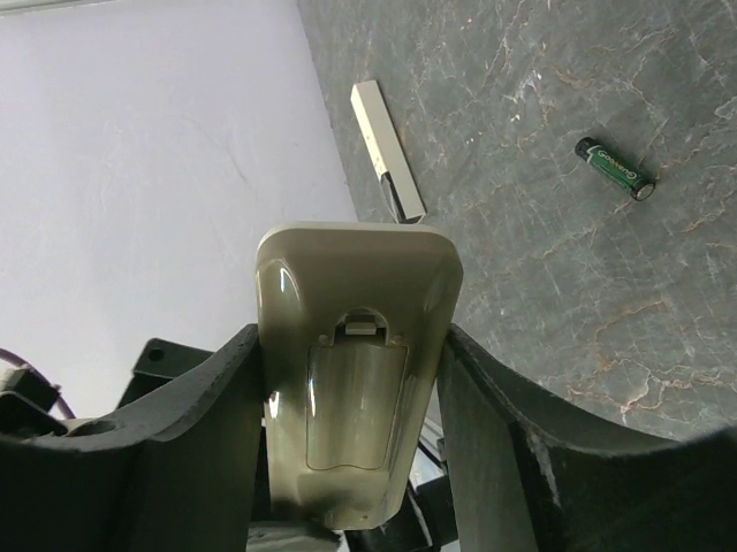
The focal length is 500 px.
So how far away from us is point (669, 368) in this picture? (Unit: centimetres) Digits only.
24

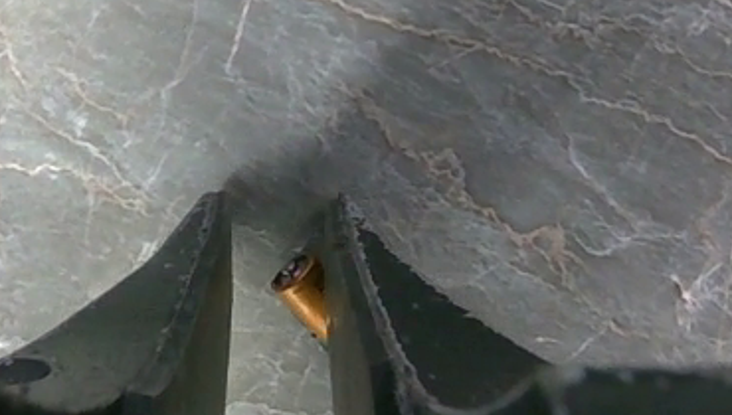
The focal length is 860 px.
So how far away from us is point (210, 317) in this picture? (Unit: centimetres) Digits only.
10

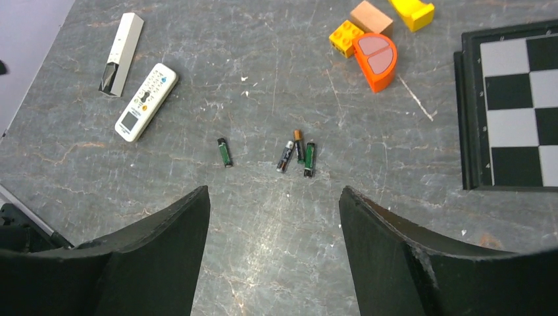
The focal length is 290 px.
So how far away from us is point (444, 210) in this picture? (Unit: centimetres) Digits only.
29

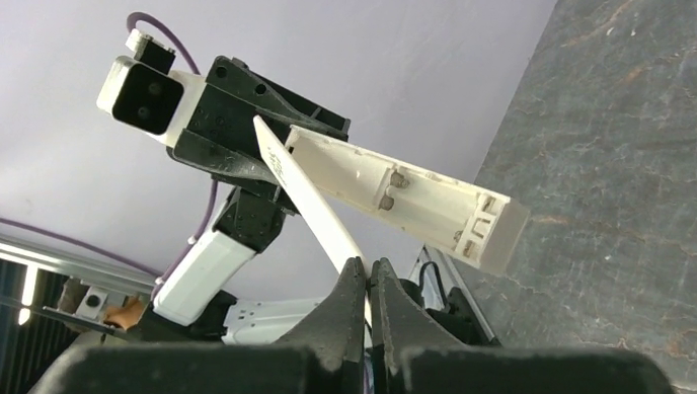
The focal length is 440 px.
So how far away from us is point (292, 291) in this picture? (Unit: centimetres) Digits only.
89

